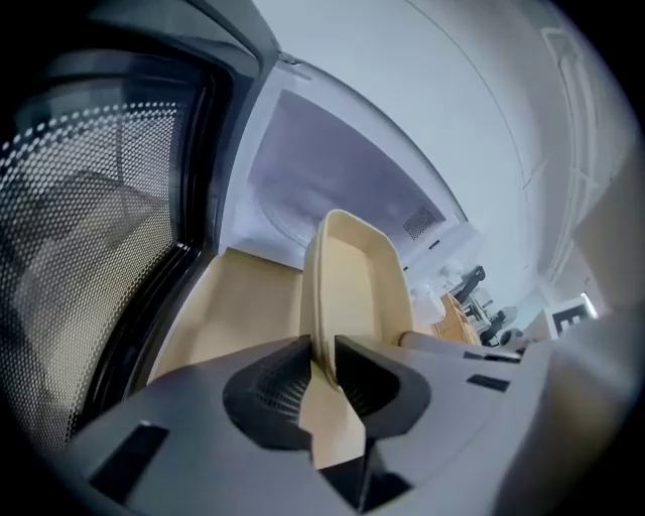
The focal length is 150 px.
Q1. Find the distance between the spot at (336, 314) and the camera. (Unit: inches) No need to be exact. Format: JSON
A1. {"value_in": 6}

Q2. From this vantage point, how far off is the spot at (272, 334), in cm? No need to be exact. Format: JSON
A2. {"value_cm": 19}

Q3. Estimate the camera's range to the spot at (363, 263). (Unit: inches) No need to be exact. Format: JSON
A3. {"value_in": 8}

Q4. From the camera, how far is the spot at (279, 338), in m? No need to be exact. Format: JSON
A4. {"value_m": 0.19}

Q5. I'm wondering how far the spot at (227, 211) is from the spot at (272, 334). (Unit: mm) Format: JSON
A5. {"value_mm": 169}

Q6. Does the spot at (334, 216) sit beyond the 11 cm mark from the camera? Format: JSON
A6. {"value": true}

